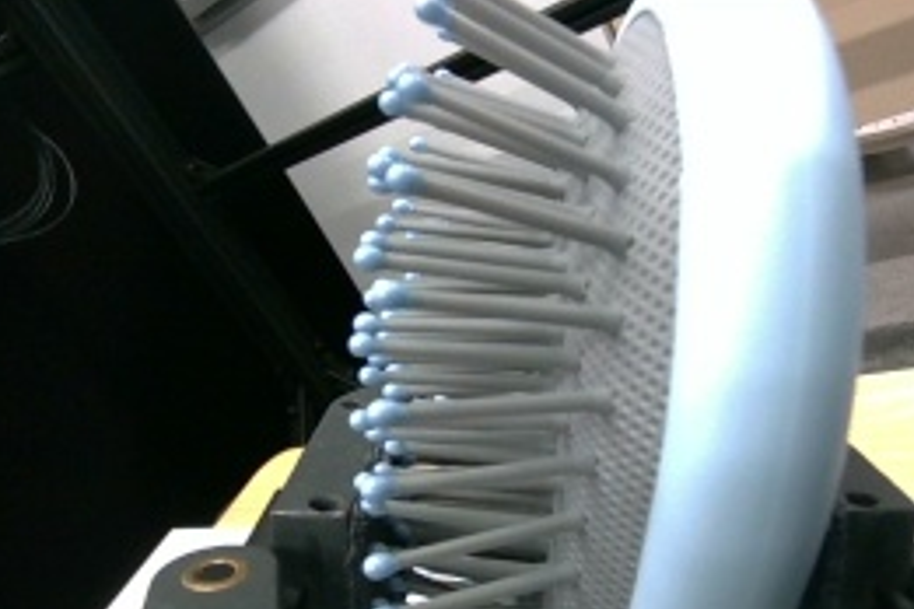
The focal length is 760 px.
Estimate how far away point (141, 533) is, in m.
1.34
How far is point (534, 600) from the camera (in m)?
0.08
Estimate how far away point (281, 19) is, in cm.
134.3
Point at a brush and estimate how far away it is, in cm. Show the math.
Location: (607, 330)
Edge pixels: (379, 395), (849, 395)
Size in pixels = 849 − 379 = 470 px
Real size ≈ 4.9 cm
Distance from the camera = focal length × real size ÷ size in pixels = 760 × 4.9 ÷ 470 = 7.9 cm
